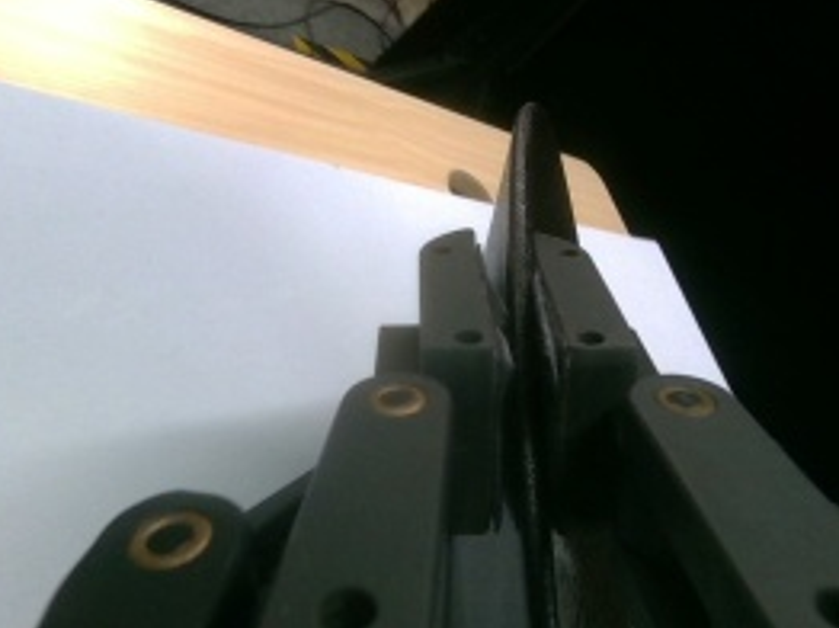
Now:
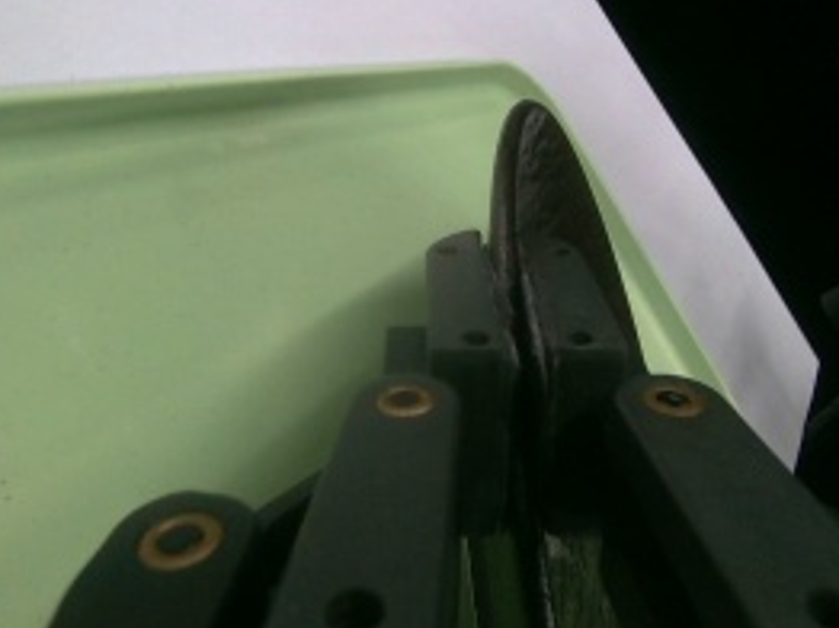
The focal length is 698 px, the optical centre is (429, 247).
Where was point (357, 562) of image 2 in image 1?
on the gripper
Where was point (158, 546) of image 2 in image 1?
on the gripper
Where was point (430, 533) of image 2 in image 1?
on the gripper
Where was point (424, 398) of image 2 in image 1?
on the gripper
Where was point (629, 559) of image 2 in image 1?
on the gripper
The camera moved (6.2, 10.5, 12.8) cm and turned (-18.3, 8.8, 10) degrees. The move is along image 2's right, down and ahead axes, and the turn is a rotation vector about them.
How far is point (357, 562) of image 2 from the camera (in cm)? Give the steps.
Match in image 1: it moves with the camera, so can't triangulate
Estimated depth ≈ 5.0 cm
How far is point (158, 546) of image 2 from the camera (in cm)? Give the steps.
Match in image 1: it moves with the camera, so can't triangulate
Estimated depth ≈ 5.5 cm
